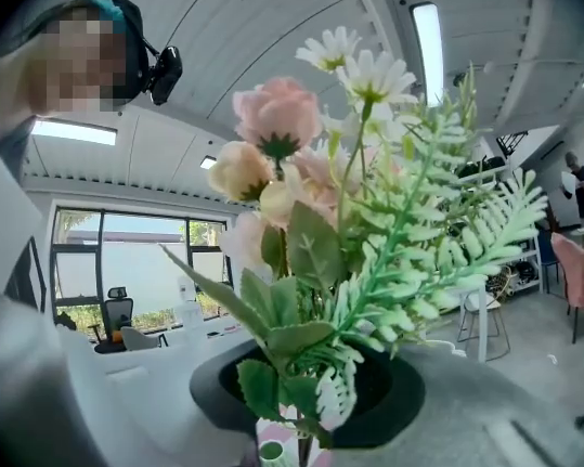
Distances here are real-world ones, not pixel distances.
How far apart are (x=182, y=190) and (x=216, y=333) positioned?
8.966 feet

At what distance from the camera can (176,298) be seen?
108.95 inches

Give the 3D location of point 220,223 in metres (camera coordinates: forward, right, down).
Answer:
(3.932, -1.768, -0.251)

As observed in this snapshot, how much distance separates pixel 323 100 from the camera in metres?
1.594

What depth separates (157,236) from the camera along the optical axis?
2826 mm

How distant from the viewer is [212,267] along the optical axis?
3.533m

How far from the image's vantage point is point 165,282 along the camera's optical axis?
107.12 inches

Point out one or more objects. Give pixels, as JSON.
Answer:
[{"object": "flowers", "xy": [335, 243]}]

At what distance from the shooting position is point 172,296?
8.984 feet

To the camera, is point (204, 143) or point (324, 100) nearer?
point (324, 100)

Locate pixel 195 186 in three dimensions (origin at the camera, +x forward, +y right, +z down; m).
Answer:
(2.886, -1.838, -0.893)

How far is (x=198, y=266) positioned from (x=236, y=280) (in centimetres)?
89.5

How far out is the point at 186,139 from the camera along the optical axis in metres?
1.791

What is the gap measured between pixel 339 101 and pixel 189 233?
3.581 m

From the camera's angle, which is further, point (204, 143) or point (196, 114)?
point (204, 143)

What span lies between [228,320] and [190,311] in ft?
2.835

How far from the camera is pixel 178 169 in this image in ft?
7.504
